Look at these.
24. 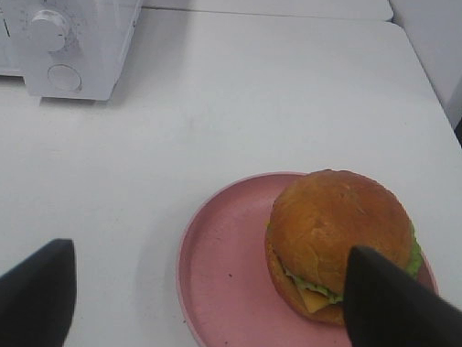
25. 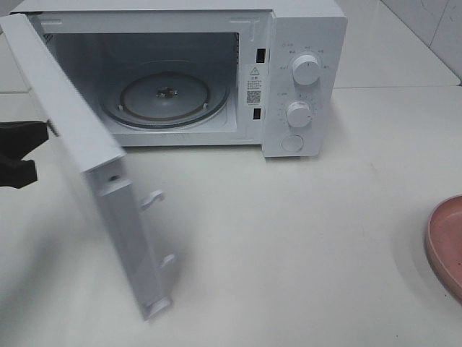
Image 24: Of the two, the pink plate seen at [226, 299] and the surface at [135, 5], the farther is the surface at [135, 5].
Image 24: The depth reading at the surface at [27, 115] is 51.6 cm.
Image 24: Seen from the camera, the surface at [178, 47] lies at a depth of 62.7 cm.
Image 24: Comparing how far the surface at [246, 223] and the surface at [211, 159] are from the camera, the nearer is the surface at [246, 223].
